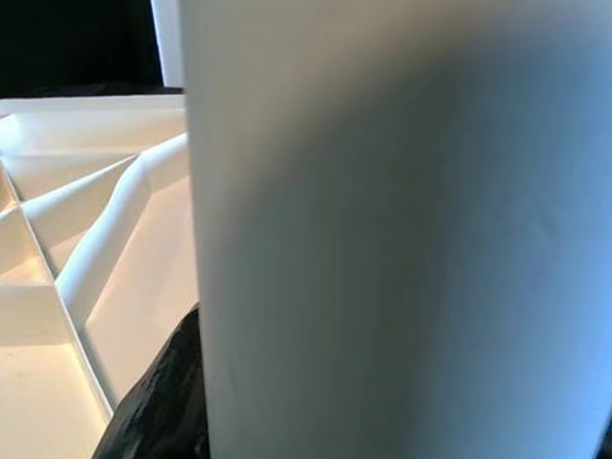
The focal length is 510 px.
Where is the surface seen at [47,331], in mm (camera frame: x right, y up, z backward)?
(-117, -46, -230)

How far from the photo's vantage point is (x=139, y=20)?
0.682 m

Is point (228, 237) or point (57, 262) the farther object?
point (57, 262)

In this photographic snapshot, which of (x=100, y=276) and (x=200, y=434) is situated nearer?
(x=200, y=434)

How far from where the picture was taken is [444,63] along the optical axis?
0.043 m

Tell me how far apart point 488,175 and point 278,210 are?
20 mm

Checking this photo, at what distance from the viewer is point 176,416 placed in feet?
0.206

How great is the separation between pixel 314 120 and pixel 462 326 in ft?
0.080

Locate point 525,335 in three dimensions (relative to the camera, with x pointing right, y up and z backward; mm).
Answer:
(22, -11, -51)

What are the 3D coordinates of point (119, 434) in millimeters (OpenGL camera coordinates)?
(-23, -25, -63)

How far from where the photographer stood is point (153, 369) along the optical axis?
7.1 centimetres

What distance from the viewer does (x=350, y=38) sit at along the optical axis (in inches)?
1.72

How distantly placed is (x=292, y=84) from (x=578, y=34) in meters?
0.024

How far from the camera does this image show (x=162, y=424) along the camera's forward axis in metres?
0.062

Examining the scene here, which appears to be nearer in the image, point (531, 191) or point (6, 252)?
point (531, 191)

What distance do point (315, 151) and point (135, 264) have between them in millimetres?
256

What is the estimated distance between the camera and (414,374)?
0.051m

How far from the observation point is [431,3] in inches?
1.66

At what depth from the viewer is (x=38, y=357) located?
0.222 meters
